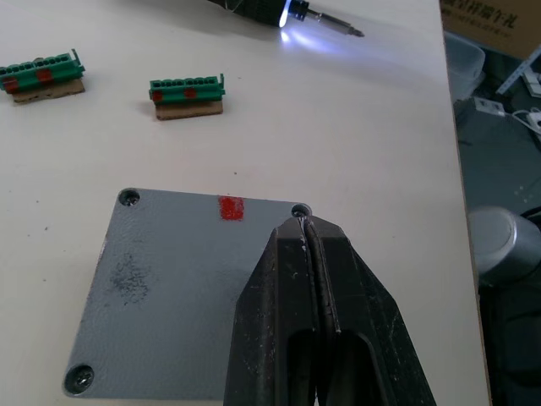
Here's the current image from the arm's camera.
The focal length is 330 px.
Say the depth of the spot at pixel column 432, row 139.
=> 254 millimeters.
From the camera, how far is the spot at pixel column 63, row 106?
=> 215 millimeters.
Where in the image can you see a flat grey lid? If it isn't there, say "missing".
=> column 169, row 287
